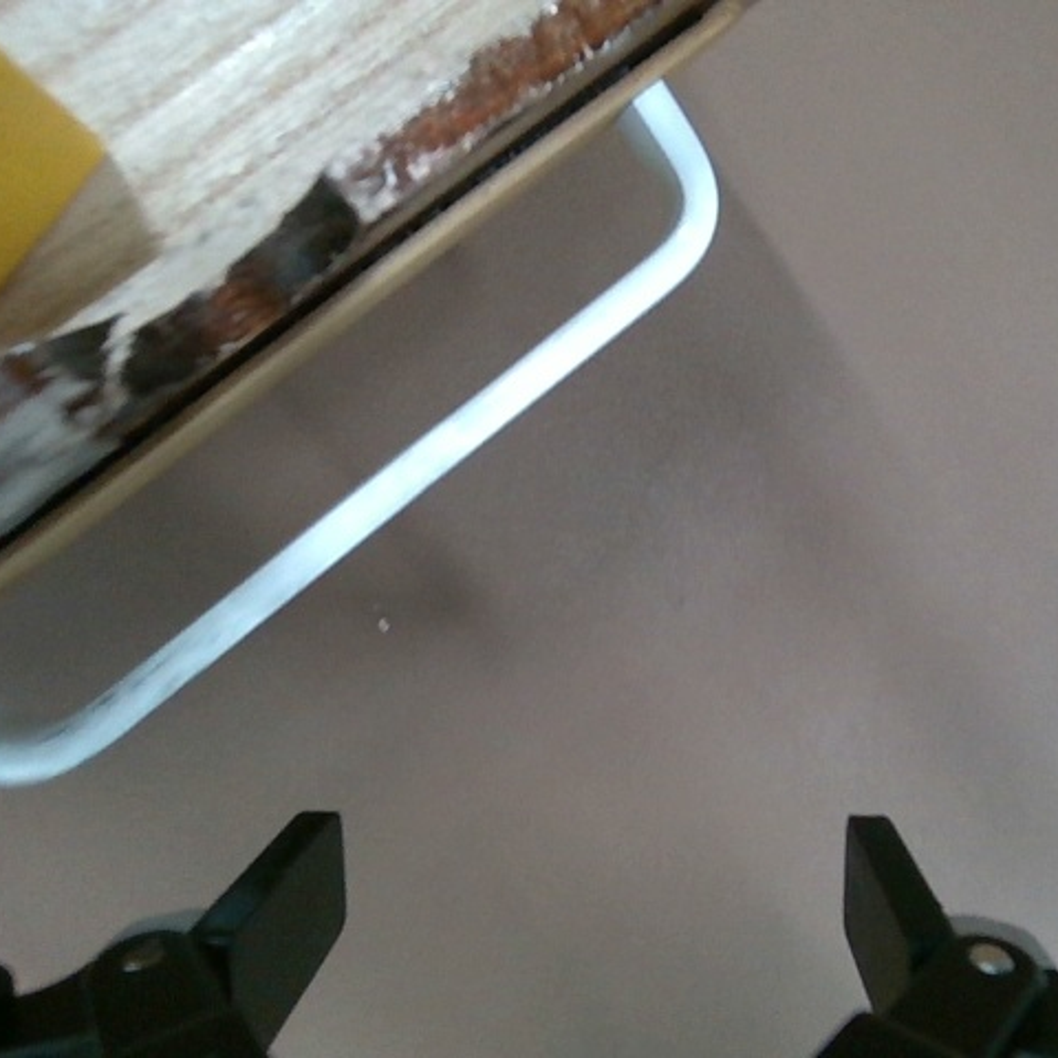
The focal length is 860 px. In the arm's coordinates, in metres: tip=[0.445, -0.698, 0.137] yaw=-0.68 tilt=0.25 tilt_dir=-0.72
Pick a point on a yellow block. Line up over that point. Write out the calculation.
Yellow block: pixel (16, 155)
Going straight down, the gripper lands at: (517, 677)
Gap right in the image ≈ -0.088 m
Gap up in the image ≈ 0.126 m
Image right, in the arm's axes = (cos(yaw), sin(yaw)) = (cos(-0.68), sin(-0.68)) = (0.778, -0.629)
Image up, in the arm's axes = (-sin(yaw), cos(yaw)) = (0.629, 0.778)
Move = gap right * image right + gap up * image up = -0.088 * (0.778, -0.629) + 0.126 * (0.629, 0.778) = (0.011, 0.153) m
Target = tip + move = (0.445, -0.698) + (0.011, 0.153) = (0.456, -0.545) m
Distance to move = sqrt(0.011^2 + 0.153^2) = 0.153 m
Lined up already (within 0.02 m)? 0.153 >= 0.02, so no
